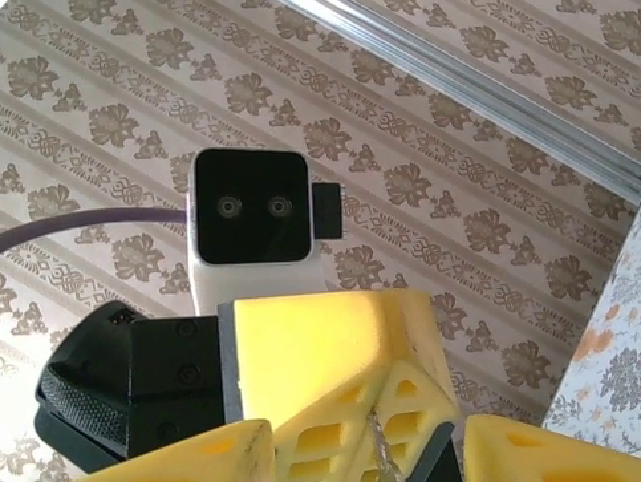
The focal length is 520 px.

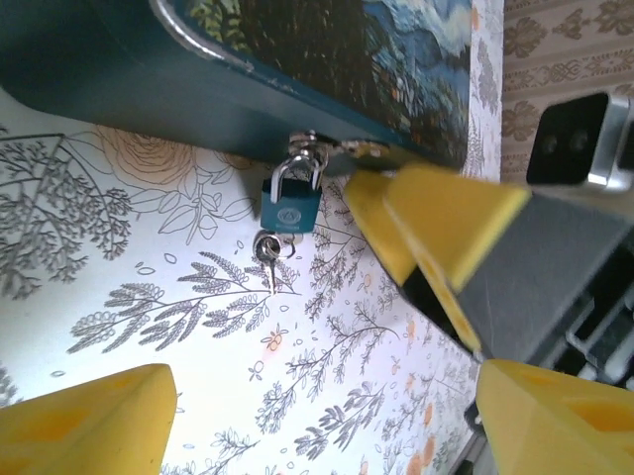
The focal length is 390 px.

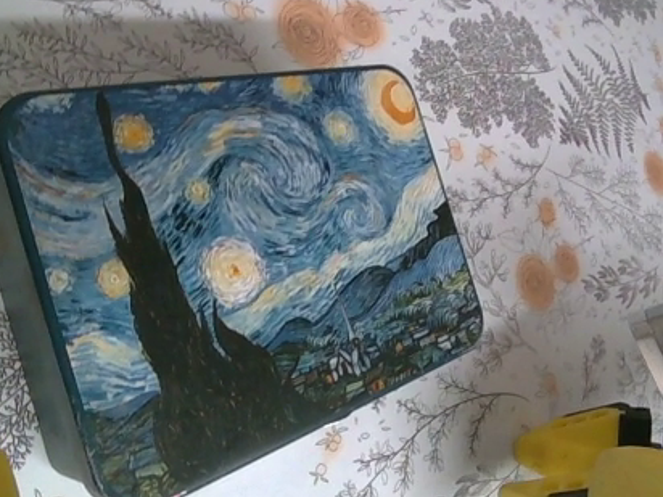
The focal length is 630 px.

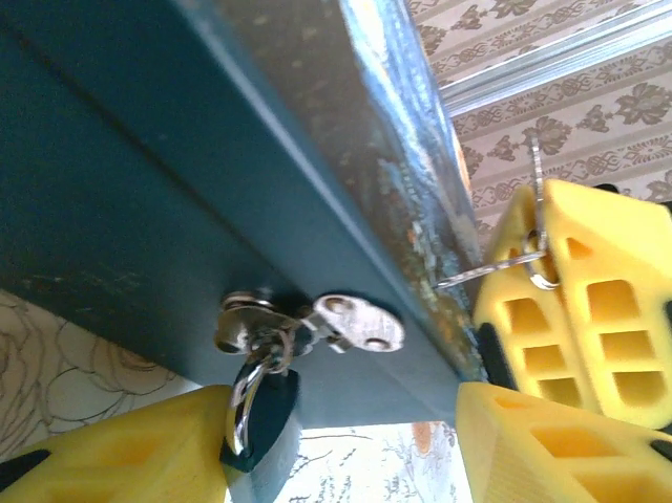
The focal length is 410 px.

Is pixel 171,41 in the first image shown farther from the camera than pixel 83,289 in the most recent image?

Yes

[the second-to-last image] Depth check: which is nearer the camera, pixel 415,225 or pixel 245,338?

pixel 245,338

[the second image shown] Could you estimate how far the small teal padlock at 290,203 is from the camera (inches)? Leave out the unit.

6.2

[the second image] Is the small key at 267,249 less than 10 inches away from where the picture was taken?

Yes

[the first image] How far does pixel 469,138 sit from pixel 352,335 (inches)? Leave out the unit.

28.5

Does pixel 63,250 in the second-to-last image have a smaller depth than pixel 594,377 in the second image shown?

No

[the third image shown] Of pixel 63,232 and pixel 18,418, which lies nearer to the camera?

pixel 63,232

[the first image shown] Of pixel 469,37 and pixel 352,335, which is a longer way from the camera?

pixel 469,37

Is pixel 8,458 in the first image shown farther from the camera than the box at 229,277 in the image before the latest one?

Yes

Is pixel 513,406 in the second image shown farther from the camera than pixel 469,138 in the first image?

No

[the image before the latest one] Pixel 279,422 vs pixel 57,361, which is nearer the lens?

pixel 57,361

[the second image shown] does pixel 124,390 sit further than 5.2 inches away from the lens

No

